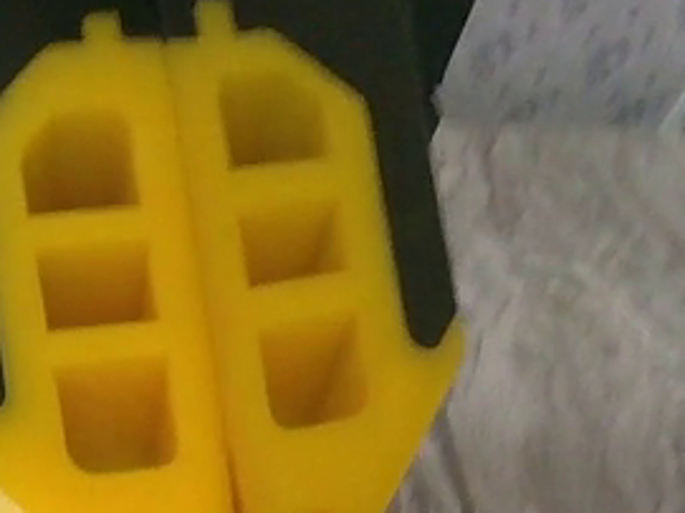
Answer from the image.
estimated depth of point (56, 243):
0.089 meters.
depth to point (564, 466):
0.637 meters.
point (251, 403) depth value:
0.091 meters.
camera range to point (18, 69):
0.092 meters.
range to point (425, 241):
0.100 meters.
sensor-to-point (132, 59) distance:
0.094 meters.
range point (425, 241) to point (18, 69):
0.042 meters.
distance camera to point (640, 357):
0.726 meters.
